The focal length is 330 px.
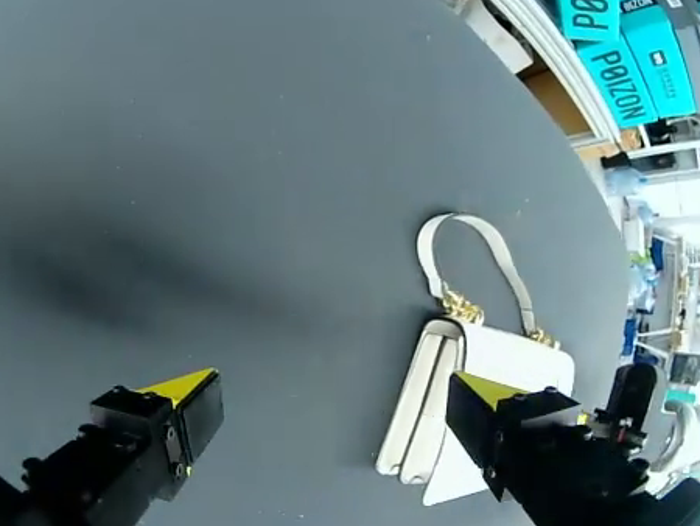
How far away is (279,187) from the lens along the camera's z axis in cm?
19.6

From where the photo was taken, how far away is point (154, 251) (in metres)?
0.160

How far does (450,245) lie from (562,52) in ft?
2.338

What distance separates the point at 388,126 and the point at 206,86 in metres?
0.136

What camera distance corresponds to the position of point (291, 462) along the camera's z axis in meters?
0.196

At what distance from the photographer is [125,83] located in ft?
0.477

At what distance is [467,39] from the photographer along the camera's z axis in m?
0.300

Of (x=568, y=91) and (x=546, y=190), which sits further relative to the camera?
(x=568, y=91)

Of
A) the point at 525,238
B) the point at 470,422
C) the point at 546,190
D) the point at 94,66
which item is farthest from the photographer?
the point at 546,190

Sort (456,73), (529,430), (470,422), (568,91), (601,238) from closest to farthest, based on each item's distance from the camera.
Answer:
(529,430)
(470,422)
(456,73)
(601,238)
(568,91)

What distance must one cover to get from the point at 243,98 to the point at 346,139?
0.250ft

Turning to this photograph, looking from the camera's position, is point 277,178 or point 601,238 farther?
point 601,238

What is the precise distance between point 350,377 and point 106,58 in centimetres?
27.4

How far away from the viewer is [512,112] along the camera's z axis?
32.9cm

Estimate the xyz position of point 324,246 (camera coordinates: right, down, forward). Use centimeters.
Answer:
(-1.6, -1.0, 21.0)

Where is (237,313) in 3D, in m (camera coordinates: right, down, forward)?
(-0.066, 0.030, 0.183)

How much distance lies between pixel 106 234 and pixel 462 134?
0.294m

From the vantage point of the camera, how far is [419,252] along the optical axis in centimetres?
24.6

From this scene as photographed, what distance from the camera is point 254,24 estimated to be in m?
0.185

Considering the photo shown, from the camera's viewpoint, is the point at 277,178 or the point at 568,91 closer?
the point at 277,178

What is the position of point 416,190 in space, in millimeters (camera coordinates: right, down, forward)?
(51, -56, 248)

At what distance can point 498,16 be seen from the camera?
33.69 inches

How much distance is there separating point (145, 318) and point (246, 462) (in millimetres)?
114
